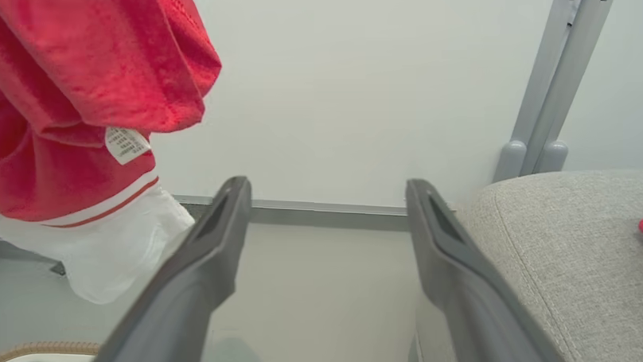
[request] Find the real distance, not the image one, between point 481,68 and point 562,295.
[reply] Straight line: 41.0 centimeters.
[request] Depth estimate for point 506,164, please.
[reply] Maybe 68.0 centimeters.
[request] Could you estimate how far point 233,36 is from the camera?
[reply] Roughly 58.8 centimeters from the viewpoint.
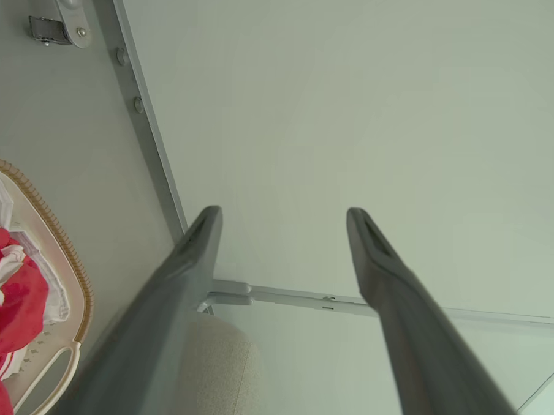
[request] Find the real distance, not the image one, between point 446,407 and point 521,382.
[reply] Straight line: 134.6 centimeters.
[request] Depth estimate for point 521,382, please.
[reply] Maybe 97.6 centimeters.
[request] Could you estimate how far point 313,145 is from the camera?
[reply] Roughly 62.7 centimeters from the viewpoint.
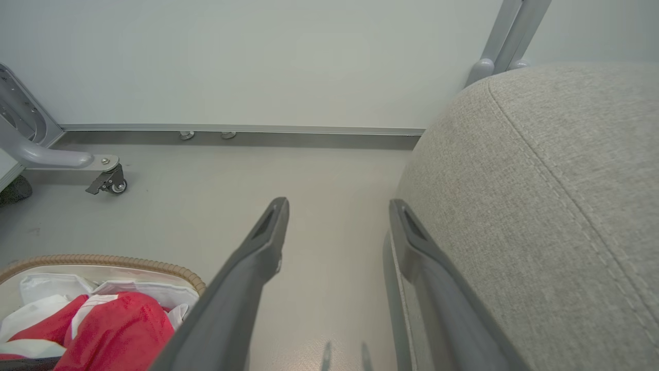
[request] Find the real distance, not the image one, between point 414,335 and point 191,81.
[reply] Straight line: 57.4 centimeters.
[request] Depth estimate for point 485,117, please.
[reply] Maybe 19.8 centimeters.
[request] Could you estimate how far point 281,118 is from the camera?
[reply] Roughly 56.8 centimeters from the viewpoint.
